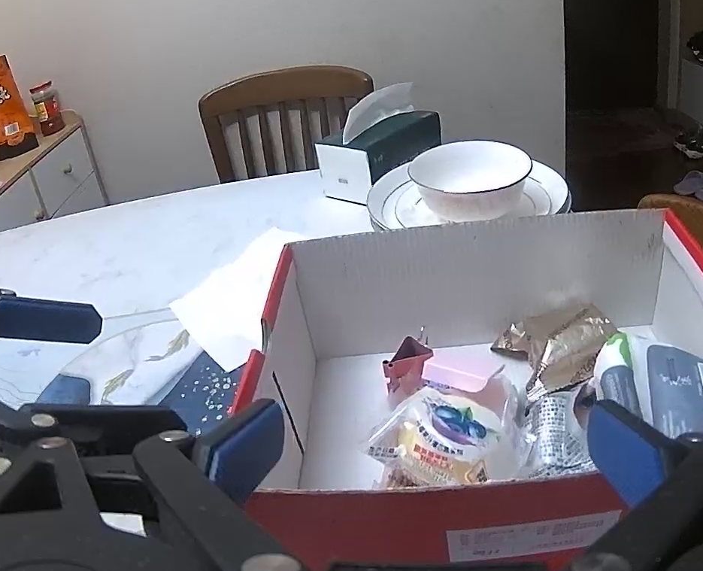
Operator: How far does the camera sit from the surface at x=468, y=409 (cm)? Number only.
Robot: 30.2
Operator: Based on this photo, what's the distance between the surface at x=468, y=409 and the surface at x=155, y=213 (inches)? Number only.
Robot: 23.8
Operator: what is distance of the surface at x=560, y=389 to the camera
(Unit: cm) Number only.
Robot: 33.2
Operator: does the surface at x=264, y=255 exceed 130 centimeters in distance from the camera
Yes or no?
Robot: No.
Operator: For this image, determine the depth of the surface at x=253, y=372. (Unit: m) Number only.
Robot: 0.296
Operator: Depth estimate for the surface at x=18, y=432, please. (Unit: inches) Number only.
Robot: 5.0
